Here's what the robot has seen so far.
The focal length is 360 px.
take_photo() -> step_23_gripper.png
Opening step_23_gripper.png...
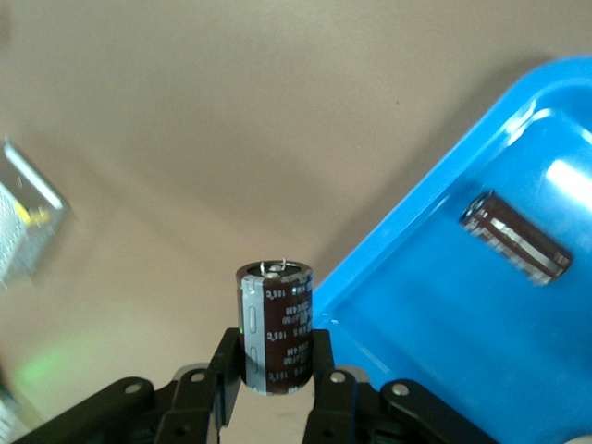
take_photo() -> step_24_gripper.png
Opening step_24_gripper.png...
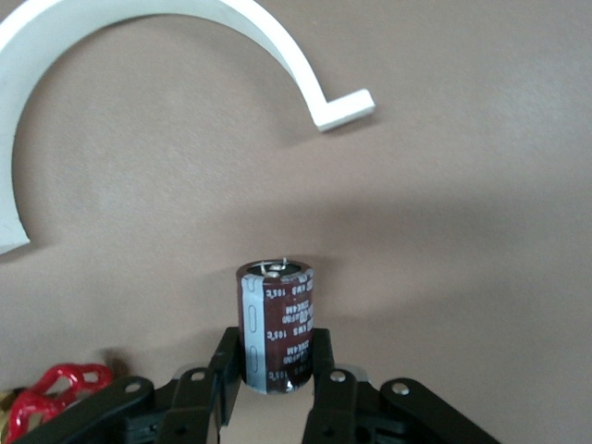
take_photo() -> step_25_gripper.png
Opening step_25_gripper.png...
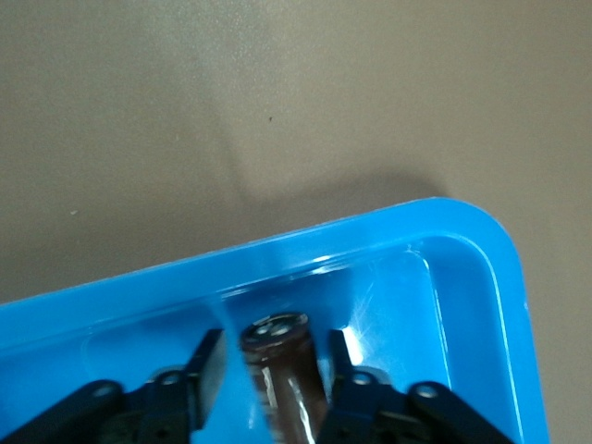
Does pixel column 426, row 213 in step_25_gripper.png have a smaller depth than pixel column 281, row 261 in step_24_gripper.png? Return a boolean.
True
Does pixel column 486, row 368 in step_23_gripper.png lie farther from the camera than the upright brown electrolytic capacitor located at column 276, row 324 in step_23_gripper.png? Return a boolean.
True
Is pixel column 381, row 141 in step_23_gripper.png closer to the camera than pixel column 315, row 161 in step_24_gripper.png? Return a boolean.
False
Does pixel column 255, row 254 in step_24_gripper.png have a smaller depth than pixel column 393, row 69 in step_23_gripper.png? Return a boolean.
True
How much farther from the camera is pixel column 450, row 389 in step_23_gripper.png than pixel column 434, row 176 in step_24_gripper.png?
10.9 centimetres
